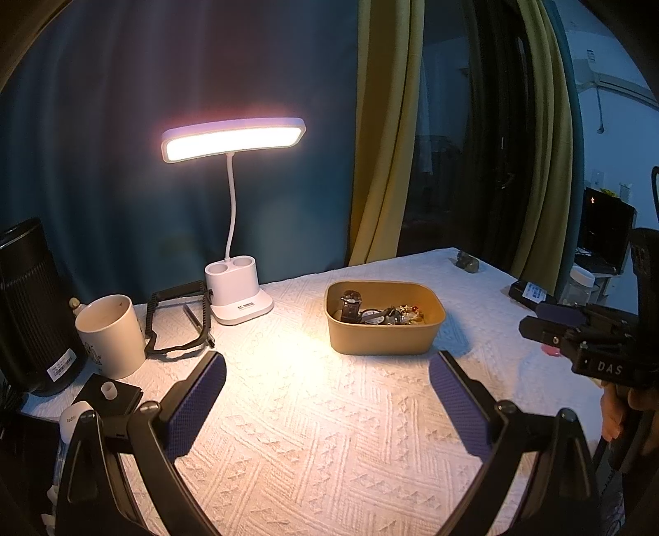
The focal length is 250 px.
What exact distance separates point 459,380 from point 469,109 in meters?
1.410

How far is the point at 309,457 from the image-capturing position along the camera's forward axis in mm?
197

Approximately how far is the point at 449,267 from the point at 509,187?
63.4 cm

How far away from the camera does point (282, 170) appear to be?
0.421 metres

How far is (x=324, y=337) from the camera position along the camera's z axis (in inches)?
14.40

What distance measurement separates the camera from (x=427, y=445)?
0.203 meters

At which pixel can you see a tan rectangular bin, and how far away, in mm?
(386,336), 307 mm

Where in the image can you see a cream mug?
(111,336)

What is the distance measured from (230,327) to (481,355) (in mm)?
387

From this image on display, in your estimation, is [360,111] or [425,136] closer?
[360,111]

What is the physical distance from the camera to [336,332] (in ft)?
1.046

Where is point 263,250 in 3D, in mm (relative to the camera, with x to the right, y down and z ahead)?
(-120, -60, 477)

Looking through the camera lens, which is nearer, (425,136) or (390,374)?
(390,374)

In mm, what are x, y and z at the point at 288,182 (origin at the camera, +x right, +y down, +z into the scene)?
(-69, -181, 435)

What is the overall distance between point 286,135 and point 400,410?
332 mm

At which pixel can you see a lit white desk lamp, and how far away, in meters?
[237,294], 0.415 meters

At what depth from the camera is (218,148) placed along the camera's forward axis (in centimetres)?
22.4

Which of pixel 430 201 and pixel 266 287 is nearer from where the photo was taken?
pixel 266 287

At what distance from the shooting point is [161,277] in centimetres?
40.7

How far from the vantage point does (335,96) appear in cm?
40.0
